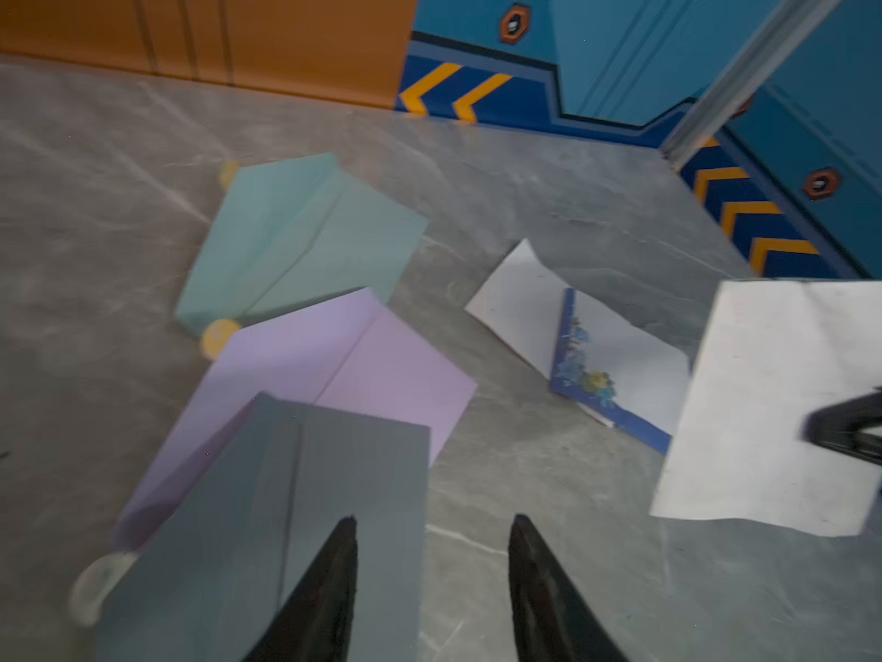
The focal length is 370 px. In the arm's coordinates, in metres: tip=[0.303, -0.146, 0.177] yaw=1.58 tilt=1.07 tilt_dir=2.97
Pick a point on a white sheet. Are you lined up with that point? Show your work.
White sheet: at (802, 346)
Spot straight below the gripper: (353, 560)
Error right in the image ~ 0.142 m
Error up in the image ~ 0.063 m
Image right, in the arm's axes = (cos(yaw), sin(yaw)) = (cos(1.58), sin(1.58)) = (-0.009, 1.000)
Image up, in the arm's axes = (-sin(yaw), cos(yaw)) = (-1.000, -0.009)
Move = error right * image right + error up * image up = 0.142 * (-0.009, 1.000) + 0.063 * (-1.000, -0.009) = (-0.064, 0.141) m
Goal = tip + move = (0.303, -0.146) + (-0.064, 0.141) = (0.239, -0.005) m
Length of the move = sqrt((-0.064)**2 + 0.141**2) = 0.155 m
Lined up (within 0.02 m)? 0.155 >= 0.02, so no
